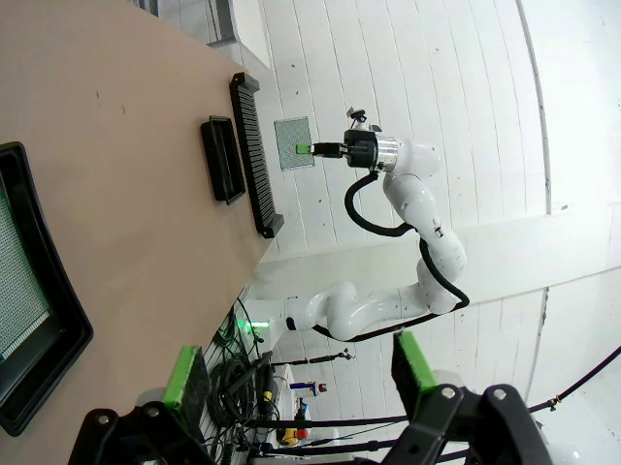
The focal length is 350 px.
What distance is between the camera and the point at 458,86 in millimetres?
1828

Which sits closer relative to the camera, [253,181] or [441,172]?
[253,181]

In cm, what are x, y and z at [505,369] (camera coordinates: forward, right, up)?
(234.5, 155.5, -105.5)

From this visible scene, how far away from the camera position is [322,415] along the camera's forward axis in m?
2.64

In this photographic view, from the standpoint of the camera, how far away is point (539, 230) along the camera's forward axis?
1972 millimetres

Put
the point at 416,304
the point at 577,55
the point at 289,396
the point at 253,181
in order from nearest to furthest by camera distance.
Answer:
the point at 253,181 < the point at 416,304 < the point at 289,396 < the point at 577,55

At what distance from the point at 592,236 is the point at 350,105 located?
194.9 cm

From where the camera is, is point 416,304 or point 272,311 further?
point 272,311

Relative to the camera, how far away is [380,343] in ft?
7.76

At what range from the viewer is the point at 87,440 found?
0.09 m

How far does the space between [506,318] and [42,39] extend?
2718mm

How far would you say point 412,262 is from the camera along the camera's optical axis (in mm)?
2142

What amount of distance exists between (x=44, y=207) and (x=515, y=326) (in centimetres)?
273.3

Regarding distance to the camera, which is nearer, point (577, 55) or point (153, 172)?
point (153, 172)

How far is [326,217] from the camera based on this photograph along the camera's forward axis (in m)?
2.18

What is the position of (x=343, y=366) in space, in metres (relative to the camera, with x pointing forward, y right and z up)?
(2.467, 0.256, -0.962)

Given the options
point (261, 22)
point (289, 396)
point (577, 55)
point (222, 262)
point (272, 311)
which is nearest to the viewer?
point (222, 262)

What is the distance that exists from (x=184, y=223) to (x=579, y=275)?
2642 millimetres

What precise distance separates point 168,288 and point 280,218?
0.66 metres

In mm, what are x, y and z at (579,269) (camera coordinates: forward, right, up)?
(1999, 1962, -238)

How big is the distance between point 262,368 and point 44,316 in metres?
1.06

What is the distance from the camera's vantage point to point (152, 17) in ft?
1.57

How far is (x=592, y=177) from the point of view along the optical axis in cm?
184.0
